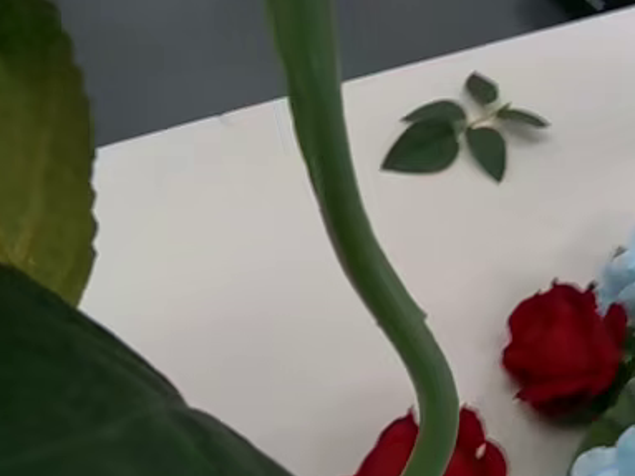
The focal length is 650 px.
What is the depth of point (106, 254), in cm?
41.3
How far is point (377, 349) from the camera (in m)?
0.414
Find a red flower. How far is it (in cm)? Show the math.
Position in the image: (561, 350)
Endpoints: (554, 414), (572, 286)
Size in pixels = sqrt((572 - 554)^2 + (414 - 286)^2) = 129 px
Real size ≈ 8.1 cm
Depth = focal length * real size / size in pixels = 650 * 8.1 / 129 = 40.8 cm
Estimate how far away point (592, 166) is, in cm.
55.6
